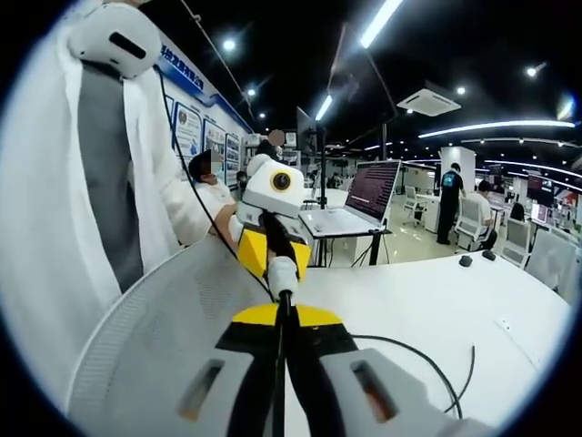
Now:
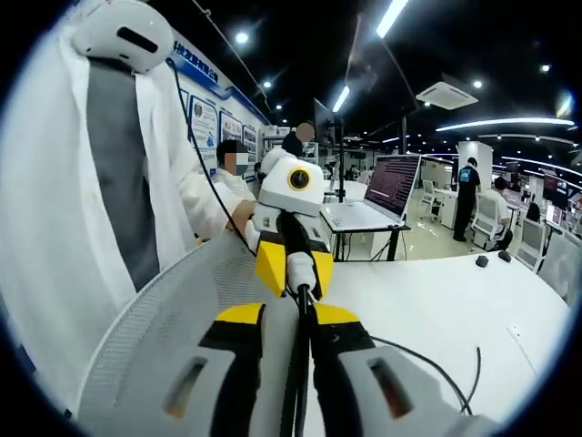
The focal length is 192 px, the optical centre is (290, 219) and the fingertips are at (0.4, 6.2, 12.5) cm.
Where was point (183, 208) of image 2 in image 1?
[166, 213]
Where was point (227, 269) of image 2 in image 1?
[211, 273]
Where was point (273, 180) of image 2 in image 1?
[256, 181]
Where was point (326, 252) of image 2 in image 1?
[303, 244]
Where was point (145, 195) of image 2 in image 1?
[129, 198]
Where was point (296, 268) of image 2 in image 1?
[279, 272]
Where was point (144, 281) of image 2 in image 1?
[130, 281]
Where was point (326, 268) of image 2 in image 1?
[304, 258]
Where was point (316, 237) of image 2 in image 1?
[295, 233]
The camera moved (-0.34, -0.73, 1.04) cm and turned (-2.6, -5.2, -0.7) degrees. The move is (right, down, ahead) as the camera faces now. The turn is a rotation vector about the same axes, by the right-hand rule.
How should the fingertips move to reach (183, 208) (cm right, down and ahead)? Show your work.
Same point in image 1: (166, 213)
Lens distortion: too large to triangulate
Depth ≈ 27.1 cm
Right of the camera ≈ -17.1 cm
Down from the camera ≈ -1.8 cm
Offset = (right, down, depth) − fingertips = (-17.1, -1.8, 27.1) − (0.4, 6.2, 12.5) = (-17.5, -8.0, 14.6) cm
Would closing now pinch that exact spot? no
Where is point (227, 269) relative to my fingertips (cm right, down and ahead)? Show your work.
Same point in image 1: (211, 273)
Lens distortion: small
Without the rotation = (211, 273) rotated by (2.6, 5.2, 0.7) degrees = (231, 261)
Disparity in y = 261 − 269 = -8 px, too small to triangulate
Depth ≈ 26.7 cm
Right of the camera ≈ -9.3 cm
Down from the camera ≈ 7.5 cm
Offset = (right, down, depth) − fingertips = (-9.3, 7.5, 26.7) − (0.4, 6.2, 12.5) = (-9.7, 1.3, 14.2) cm
Would closing now pinch that exact spot? no
